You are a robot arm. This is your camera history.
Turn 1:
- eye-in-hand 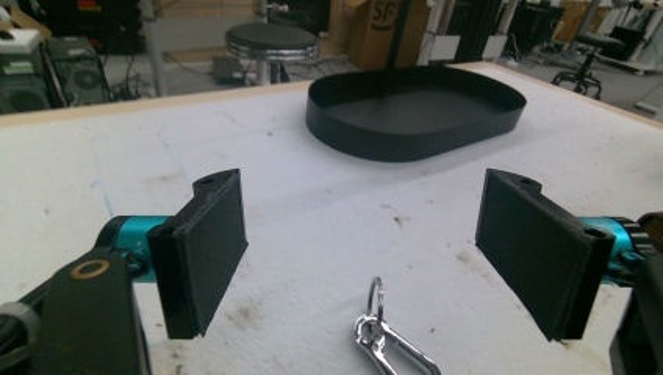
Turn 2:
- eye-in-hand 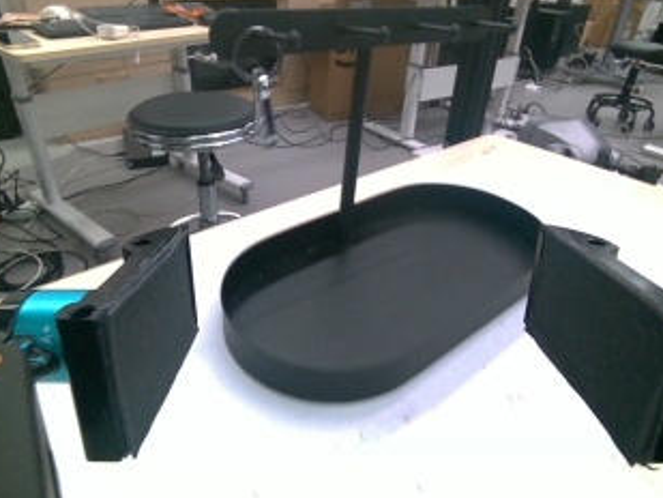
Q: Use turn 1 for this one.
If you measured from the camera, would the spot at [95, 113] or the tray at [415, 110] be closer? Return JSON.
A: {"result": "spot at [95, 113]"}
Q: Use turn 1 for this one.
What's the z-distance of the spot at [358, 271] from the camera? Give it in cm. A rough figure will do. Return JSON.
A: {"result_cm": 21}
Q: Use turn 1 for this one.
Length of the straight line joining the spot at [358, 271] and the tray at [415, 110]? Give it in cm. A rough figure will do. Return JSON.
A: {"result_cm": 28}
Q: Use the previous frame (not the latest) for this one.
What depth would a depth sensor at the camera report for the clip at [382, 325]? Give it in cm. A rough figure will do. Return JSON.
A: {"result_cm": 18}
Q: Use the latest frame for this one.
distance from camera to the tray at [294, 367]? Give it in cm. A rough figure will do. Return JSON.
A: {"result_cm": 26}
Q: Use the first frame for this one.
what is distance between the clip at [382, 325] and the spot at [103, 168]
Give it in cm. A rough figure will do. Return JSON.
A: {"result_cm": 24}
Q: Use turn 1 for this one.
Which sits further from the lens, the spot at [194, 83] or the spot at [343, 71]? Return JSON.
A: {"result": "spot at [343, 71]"}
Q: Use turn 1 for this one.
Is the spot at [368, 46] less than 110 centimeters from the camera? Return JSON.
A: {"result": false}
